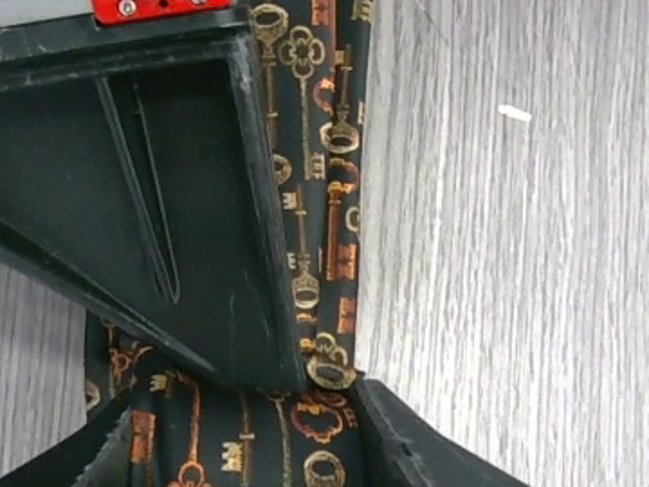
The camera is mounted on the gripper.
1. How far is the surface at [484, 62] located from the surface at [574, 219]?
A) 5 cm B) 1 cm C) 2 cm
A) 5 cm
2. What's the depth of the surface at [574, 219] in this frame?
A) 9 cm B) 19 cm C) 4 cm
B) 19 cm
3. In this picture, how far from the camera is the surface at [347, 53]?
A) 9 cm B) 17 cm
B) 17 cm
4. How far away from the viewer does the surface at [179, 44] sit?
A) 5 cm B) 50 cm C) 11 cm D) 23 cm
C) 11 cm
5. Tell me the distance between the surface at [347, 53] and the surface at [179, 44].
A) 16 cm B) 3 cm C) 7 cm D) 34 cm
C) 7 cm
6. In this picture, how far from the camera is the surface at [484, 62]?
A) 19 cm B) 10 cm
A) 19 cm
